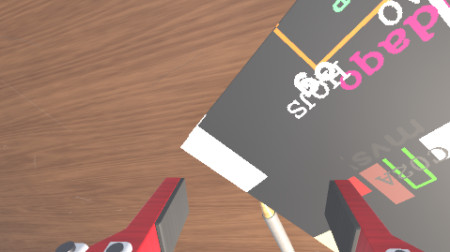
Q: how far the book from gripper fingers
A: 6.8 cm
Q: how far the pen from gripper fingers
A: 9.5 cm
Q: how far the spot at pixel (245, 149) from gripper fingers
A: 2.6 cm
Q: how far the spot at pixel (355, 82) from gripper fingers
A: 6.8 cm
